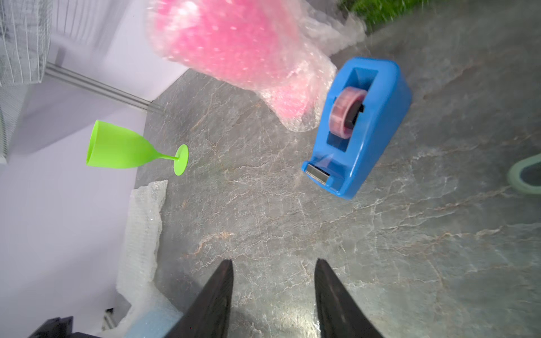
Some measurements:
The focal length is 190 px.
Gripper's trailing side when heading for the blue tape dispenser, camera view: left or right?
left
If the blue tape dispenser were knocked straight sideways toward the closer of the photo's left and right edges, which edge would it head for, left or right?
right
